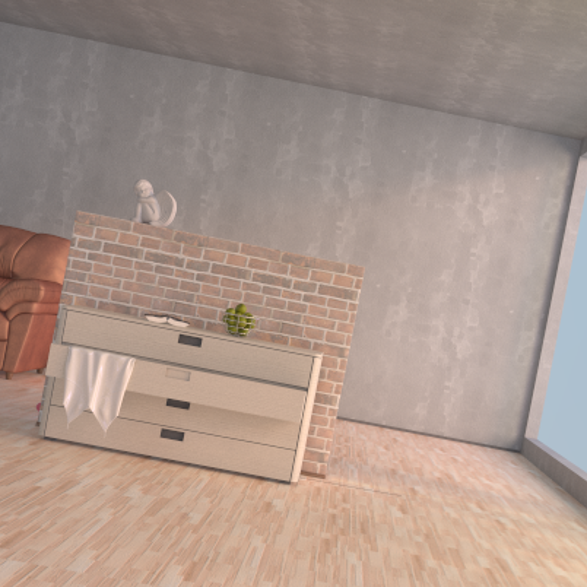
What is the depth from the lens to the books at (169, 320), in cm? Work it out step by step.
Edges: (143, 316), (188, 325)
Real size across the view ≈ 21.2 cm
Apparent size = √((188 - 143)² + (325 - 316)²) = 46 px
Focal length ≈ 1290 px
Depth = focal length · real size / apparent size = 1290 · 21.2 / 46 = 594.5 cm
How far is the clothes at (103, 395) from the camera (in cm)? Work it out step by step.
Edges: (122, 354), (104, 433)
Real size across the view ≈ 35.1 cm
Apparent size = √((122 - 104)² + (433 - 354)²) = 81 px
Depth = focal length · real size / apparent size = 1290 · 35.1 / 81 = 559.0 cm
